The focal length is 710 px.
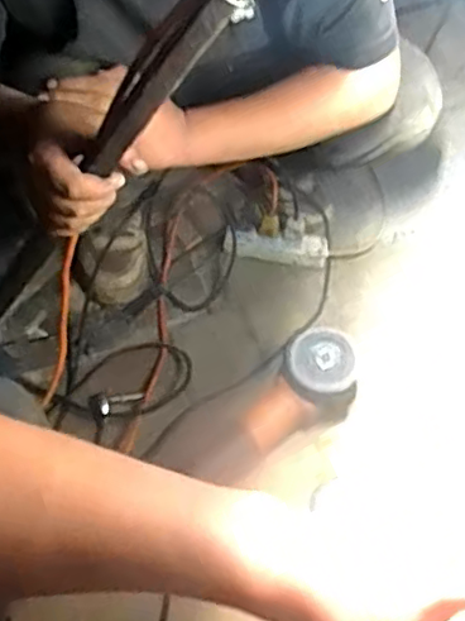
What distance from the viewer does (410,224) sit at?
1.226 metres

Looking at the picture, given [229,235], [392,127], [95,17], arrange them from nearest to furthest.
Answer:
1. [95,17]
2. [392,127]
3. [229,235]

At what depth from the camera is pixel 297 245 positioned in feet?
3.678

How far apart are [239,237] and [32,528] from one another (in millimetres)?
816

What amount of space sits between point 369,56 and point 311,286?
415 millimetres

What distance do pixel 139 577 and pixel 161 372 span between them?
26.78 inches

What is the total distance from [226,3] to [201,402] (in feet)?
2.215

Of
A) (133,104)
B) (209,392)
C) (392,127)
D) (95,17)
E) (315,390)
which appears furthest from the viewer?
(209,392)

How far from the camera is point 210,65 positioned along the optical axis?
2.813ft

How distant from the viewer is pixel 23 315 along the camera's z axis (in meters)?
1.101

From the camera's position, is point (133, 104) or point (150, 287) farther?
point (150, 287)

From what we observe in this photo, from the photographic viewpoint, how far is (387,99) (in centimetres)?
77.6

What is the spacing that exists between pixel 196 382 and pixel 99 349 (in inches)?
5.88

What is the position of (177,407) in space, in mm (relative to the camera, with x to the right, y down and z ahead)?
(-73, 130, 981)

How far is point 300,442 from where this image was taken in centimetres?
96.2

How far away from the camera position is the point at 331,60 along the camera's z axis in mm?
764

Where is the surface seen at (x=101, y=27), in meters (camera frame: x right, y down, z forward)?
(-0.141, -0.305, 0.747)

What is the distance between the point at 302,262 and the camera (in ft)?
3.669

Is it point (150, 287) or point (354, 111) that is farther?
point (150, 287)

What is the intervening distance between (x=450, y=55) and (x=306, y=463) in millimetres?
951

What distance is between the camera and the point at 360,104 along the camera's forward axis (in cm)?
76.9

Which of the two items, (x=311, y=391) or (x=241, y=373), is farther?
(x=241, y=373)

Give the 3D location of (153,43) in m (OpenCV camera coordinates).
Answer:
(-0.054, -0.182, 0.473)
